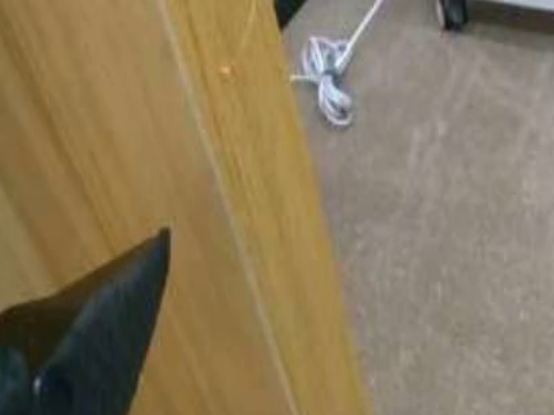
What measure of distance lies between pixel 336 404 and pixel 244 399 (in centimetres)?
2.3

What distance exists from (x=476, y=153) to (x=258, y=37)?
2.481 feet

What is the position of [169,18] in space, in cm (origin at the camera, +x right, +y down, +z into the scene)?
(-1.7, -2.3, 11.2)

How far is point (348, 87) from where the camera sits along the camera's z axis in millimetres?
1011

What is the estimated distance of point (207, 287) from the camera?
0.15 meters

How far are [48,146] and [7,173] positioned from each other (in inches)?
1.06

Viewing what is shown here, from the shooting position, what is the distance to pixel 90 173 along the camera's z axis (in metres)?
0.16

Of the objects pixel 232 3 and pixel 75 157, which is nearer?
pixel 232 3

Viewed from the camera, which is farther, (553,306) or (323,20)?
(323,20)

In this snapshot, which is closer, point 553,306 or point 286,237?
point 286,237

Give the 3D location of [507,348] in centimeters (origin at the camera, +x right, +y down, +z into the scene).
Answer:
(23.4, 10.6, 64.0)

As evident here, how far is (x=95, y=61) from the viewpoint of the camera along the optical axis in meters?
0.13

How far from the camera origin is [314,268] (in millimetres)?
149

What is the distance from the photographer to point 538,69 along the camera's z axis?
90.1cm

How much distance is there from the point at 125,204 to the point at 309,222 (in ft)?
0.13

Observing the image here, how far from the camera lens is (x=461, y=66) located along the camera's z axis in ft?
3.15

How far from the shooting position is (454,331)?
67.7cm

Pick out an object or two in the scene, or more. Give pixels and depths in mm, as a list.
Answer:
- wooden panel (62,188): 168 mm
